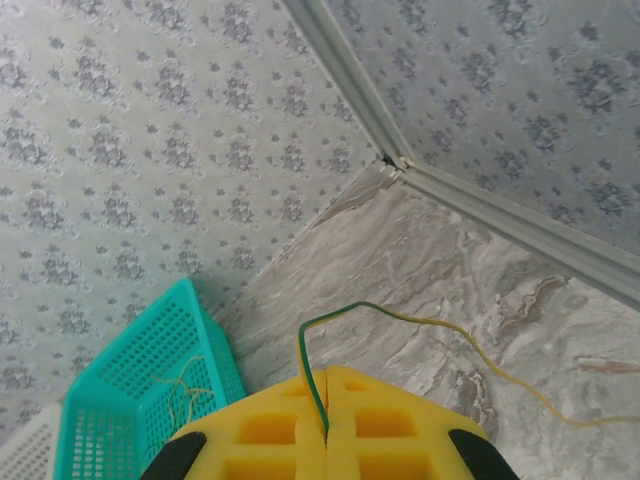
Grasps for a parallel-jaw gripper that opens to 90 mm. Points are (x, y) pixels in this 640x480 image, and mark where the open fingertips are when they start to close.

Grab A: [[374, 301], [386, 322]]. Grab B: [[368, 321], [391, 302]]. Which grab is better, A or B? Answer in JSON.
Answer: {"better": "B", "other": "slips"}

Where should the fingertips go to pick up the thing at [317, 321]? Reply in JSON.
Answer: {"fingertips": [[347, 303], [354, 322]]}

